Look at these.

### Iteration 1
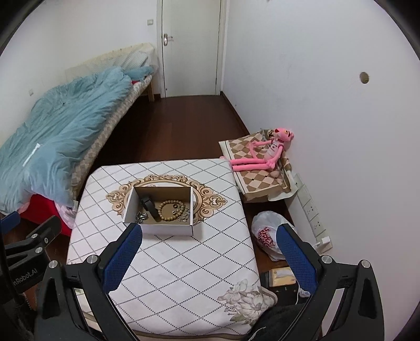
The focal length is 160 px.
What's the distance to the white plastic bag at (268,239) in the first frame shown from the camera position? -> 27.1 inches

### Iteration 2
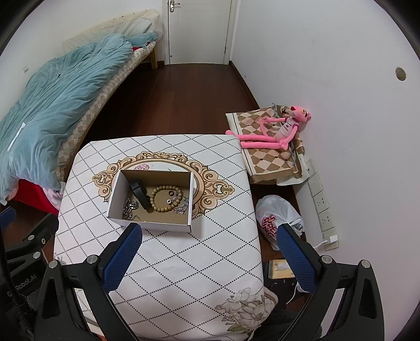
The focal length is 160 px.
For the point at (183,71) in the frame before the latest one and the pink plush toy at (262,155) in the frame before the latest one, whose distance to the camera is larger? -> the point at (183,71) in the frame before the latest one
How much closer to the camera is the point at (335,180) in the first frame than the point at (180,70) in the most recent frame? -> 49.5 inches
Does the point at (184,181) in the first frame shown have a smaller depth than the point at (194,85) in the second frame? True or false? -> true
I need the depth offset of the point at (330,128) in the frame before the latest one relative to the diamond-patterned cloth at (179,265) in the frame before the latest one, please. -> 5.8 inches
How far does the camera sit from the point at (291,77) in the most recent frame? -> 28.5 inches
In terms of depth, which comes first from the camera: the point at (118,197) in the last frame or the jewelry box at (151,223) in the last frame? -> the jewelry box at (151,223) in the last frame
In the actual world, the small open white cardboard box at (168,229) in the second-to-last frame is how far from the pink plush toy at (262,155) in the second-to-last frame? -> 32.5 inches
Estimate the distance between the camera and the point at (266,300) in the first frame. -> 12.3 inches
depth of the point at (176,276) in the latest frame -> 11.7 inches
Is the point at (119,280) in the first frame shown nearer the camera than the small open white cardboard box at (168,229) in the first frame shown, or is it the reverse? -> the point at (119,280) in the first frame shown
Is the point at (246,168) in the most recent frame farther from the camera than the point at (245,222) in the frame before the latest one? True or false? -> true
